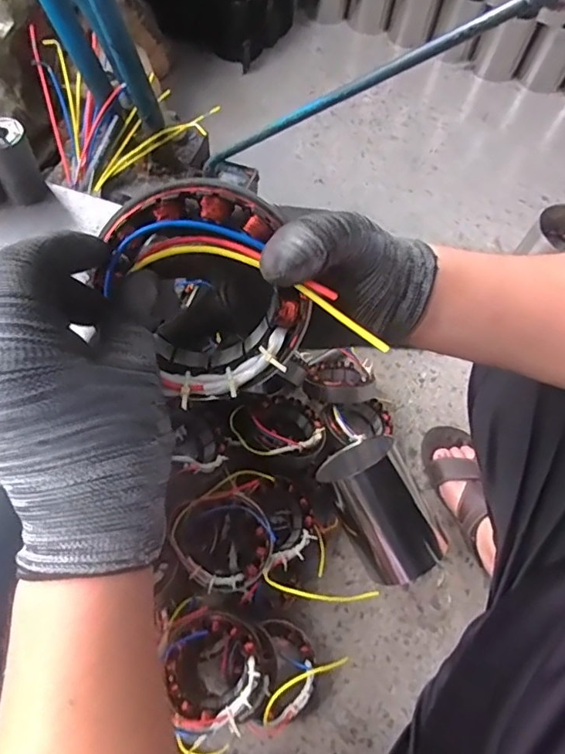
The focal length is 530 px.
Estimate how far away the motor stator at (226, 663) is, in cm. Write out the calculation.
Edges: (204, 606), (204, 734)
True span ≈ 15.0 cm
Span in the image = 734 - 606 = 128 px
Distance = focal length × true span / span in the image = 530 × 15.0 / 128 = 62.1 cm
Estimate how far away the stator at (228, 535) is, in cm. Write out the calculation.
Edges: (169, 541), (275, 541)
True span ≈ 13.7 cm
Span in the image = 275 - 169 = 106 px
Distance = focal length × true span / span in the image = 530 × 13.7 / 106 = 68.5 cm
